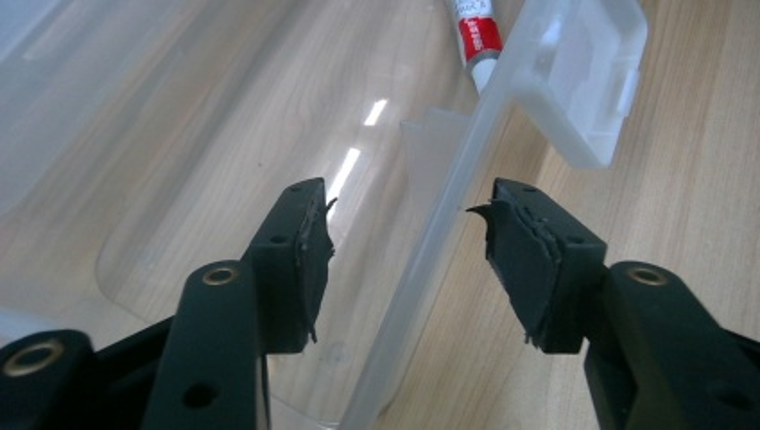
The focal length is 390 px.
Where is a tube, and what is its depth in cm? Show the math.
Position in the image: (479, 38)
Endpoints: (460, 48), (500, 38)
Apparent span = √((500 − 460)² + (48 − 38)²) = 41 px
Physical span ≈ 2.1 cm
Depth = focal length × physical span / apparent span = 390 × 2.1 / 41 = 20.0 cm
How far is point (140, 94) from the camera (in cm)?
25.2
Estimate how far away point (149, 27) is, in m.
0.28
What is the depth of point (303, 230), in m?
0.09
